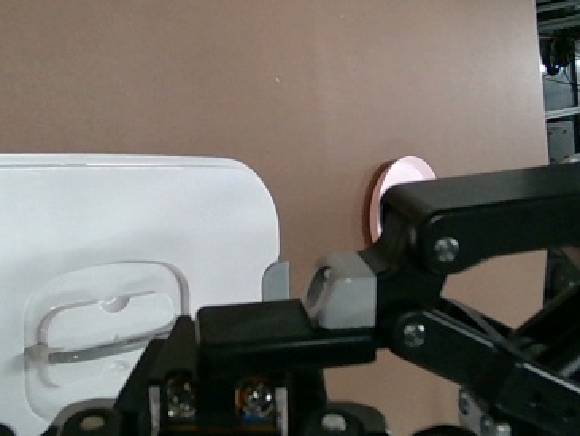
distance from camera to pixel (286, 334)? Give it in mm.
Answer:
About 135 mm.
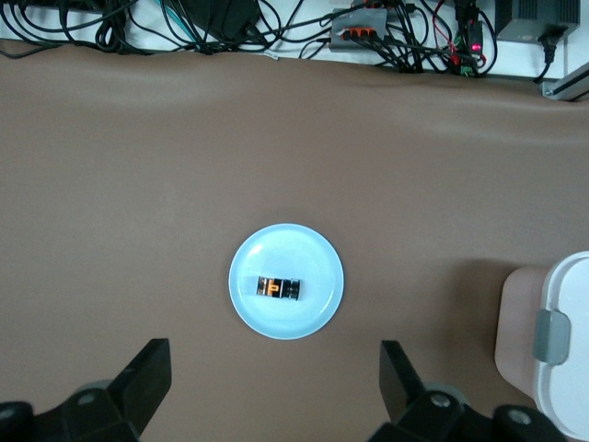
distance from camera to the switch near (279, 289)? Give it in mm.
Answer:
About 557 mm.
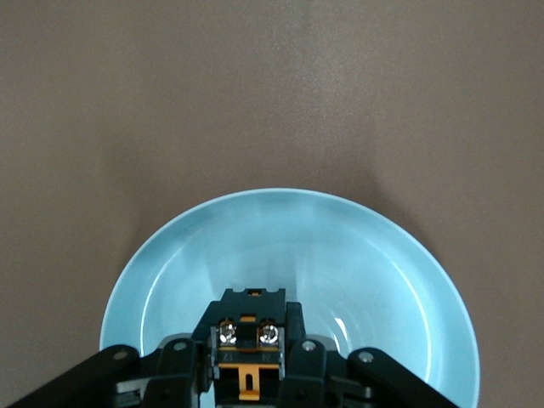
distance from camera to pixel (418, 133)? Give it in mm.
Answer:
About 162 mm.
